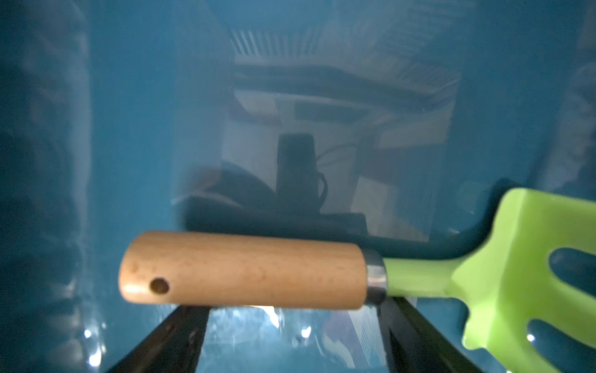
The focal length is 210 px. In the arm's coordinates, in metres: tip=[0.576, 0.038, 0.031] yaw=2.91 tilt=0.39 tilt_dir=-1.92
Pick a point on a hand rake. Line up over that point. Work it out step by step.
Hand rake: pixel (245, 268)
Going straight down, the gripper lands at: (295, 297)
Offset right in the picture: about -0.019 m
Offset up in the picture: about 0.025 m
Picture right, in the arm's axes = (cos(yaw), sin(yaw)) = (cos(2.91), sin(2.91)) = (-0.973, 0.230)
Picture up, in the arm's axes = (-sin(yaw), cos(yaw)) = (-0.230, -0.973)
Move = offset right * picture right + offset up * picture up = -0.019 * (-0.973, 0.230) + 0.025 * (-0.230, -0.973) = (0.013, -0.029) m
New position = tip + move = (0.576, 0.038) + (0.013, -0.029) = (0.589, 0.009) m
Length of the move = sqrt(0.013^2 + (-0.029)^2) = 0.032 m
Lined up to begin with (within 0.02 m)? 0.032 >= 0.02, so no
